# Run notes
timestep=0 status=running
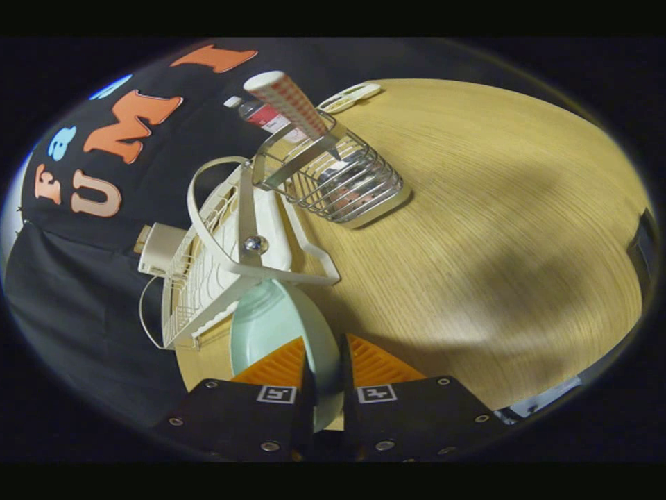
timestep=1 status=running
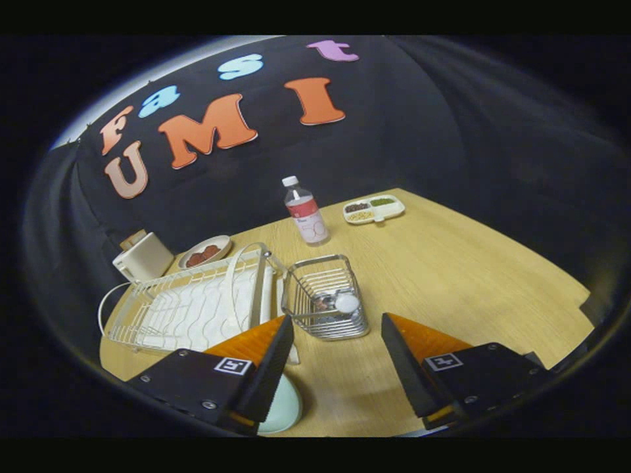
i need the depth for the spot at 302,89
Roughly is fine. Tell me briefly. 507 millimetres, roughly.
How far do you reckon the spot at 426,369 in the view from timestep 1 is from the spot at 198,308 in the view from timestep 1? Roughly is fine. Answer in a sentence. I'd say 428 millimetres.
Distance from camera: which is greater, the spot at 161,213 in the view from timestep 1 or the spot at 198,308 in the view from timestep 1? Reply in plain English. The spot at 161,213 in the view from timestep 1, by depth.
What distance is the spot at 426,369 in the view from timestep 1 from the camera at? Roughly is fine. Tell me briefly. Close to 63 millimetres.
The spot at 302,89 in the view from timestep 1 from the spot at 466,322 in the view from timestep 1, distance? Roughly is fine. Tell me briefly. roughly 745 millimetres
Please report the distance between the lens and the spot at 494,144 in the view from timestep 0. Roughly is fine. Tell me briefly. Estimated at 165 millimetres.
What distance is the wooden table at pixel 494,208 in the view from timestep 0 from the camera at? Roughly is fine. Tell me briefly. Depth: 161 millimetres.
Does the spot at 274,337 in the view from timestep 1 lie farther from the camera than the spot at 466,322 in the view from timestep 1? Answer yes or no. No
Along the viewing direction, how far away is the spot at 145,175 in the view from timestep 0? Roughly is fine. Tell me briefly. 520 millimetres from the camera.
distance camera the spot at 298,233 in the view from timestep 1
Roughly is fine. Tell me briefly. Close to 556 millimetres.
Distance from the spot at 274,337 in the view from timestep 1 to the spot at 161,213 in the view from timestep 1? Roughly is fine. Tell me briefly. Around 835 millimetres.
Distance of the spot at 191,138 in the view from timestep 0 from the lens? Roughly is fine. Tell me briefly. Roughly 497 millimetres.
